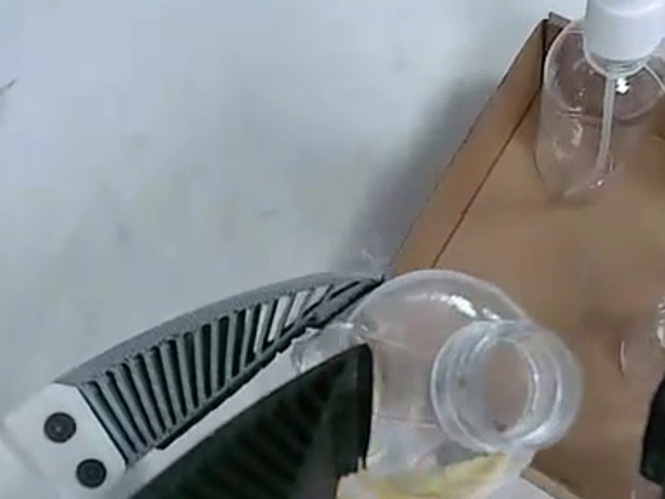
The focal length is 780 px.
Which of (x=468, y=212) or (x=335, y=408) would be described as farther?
(x=468, y=212)

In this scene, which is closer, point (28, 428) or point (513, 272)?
point (28, 428)

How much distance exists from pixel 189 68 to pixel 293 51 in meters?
0.052

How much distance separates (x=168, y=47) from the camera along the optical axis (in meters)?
0.394

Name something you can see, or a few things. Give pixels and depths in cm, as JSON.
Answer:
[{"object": "box", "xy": [497, 167], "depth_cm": 34.1}]

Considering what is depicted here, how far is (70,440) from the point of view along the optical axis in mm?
166

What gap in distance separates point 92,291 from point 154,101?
95 millimetres

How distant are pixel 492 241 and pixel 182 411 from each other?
0.193 meters

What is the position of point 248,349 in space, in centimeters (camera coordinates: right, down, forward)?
(-1.9, 2.2, 17.7)

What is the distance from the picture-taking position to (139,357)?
0.574 ft

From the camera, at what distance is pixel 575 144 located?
0.289m

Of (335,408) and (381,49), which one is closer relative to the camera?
(335,408)

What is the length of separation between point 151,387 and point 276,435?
0.071 meters

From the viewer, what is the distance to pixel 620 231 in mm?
320

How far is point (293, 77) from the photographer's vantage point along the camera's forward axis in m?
0.373

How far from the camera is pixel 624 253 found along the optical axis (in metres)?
0.318

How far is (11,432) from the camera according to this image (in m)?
0.166

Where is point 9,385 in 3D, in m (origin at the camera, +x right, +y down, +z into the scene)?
(-0.146, 0.062, 0.371)
